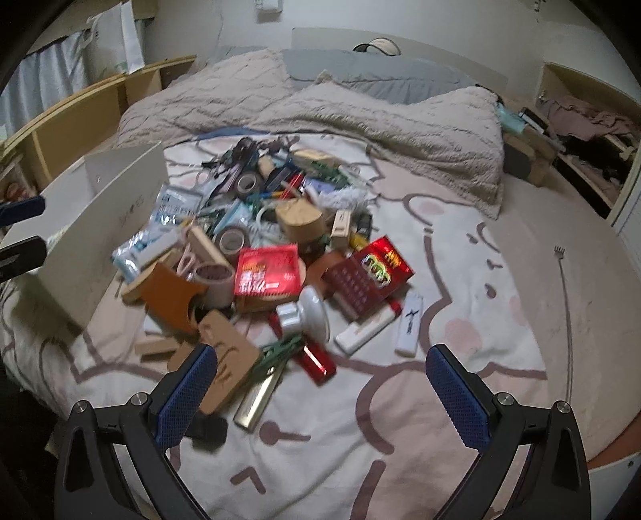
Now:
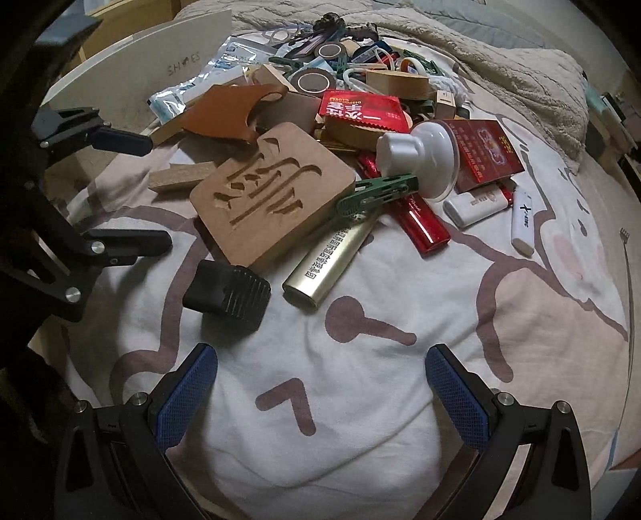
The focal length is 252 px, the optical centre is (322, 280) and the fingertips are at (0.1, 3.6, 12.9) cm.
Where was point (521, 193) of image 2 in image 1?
[411, 297]
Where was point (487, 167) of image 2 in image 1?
[369, 296]
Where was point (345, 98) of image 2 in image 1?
[253, 263]
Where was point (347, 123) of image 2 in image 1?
[255, 297]
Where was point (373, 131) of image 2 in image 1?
[273, 300]
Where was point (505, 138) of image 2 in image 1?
[393, 252]
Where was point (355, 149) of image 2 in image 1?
[266, 309]
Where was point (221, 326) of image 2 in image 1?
[204, 442]
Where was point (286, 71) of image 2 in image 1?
[211, 224]
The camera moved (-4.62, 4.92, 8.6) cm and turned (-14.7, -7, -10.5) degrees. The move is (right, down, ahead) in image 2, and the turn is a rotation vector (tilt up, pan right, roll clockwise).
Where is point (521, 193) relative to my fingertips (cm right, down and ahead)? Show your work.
Same point in image 1: (411, 297)
Lens distortion: too large to triangulate
Depth ≈ 15.9 cm
Right of the camera ≈ 17.5 cm
Down from the camera ≈ -7.6 cm
From the fingertips = (right, down, depth) - fingertips = (17.5, -7.6, 15.9) - (0.1, 3.6, 12.9) = (17.4, -11.2, 3.0) cm
Between the fingers? no
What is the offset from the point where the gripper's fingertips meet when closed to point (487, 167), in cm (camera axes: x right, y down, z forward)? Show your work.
Same point in image 1: (369, 296)
Lens distortion: too large to triangulate
Depth ≈ 14.2 cm
Right of the camera ≈ 12.2 cm
Down from the camera ≈ -8.3 cm
From the fingertips = (right, down, depth) - fingertips = (12.2, -8.3, 14.2) - (0.1, 3.6, 12.9) = (12.1, -11.9, 1.3) cm
Between the fingers? no
